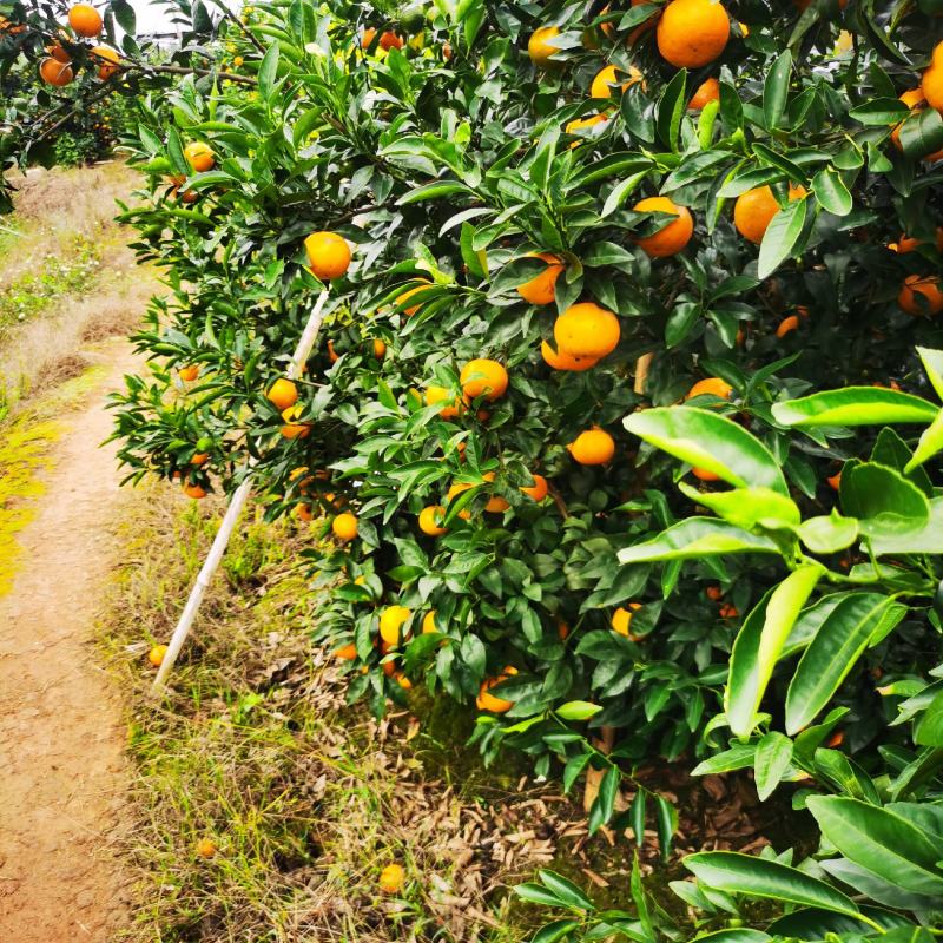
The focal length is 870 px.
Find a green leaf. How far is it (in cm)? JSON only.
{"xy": [766, 879], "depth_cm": 54.8}
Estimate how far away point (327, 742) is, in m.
1.725
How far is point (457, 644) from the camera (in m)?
1.196
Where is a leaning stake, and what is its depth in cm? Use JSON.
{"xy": [235, 508], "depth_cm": 182.5}
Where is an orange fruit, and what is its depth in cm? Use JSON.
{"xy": [759, 211], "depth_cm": 81.0}
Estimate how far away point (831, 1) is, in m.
0.736
